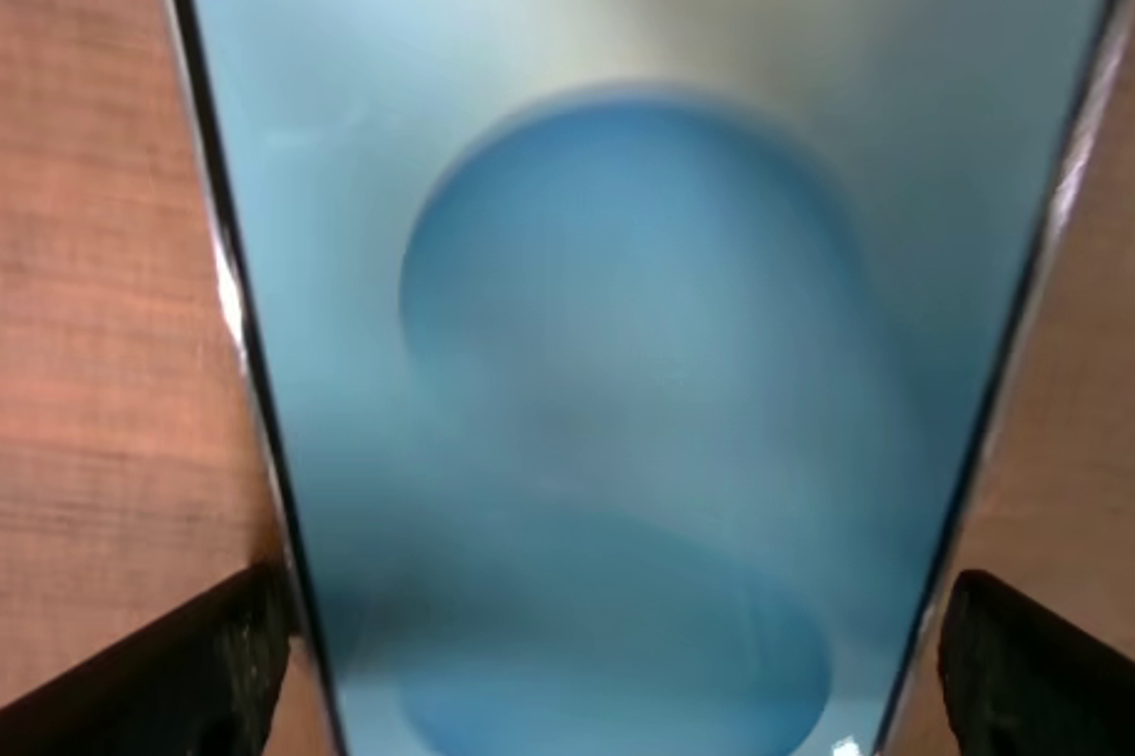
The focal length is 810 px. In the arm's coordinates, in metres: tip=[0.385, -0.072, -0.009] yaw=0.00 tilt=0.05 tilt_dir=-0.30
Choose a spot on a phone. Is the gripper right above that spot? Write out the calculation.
Phone: pixel (638, 123)
Spot straight below the gripper: (618, 611)
Offset right in the picture ~ 0.001 m
Offset up in the picture ~ 0.058 m
Picture right, in the arm's axes = (cos(yaw), sin(yaw)) = (cos(0.00), sin(0.00)) = (1.000, 0.000)
Picture up, in the arm's axes = (-sin(yaw), cos(yaw)) = (0.000, 1.000)
Move = offset right * picture right + offset up * picture up = 0.001 * (1.000, 0.000) + 0.058 * (0.000, 1.000) = (0.001, 0.058) m
New position = tip + move = (0.385, -0.072) + (0.001, 0.058) = (0.386, -0.014) m
Length of the move = sqrt(0.001**2 + 0.058**2) = 0.058 m
Lined up (within 0.02 m)? 0.058 >= 0.02, so no
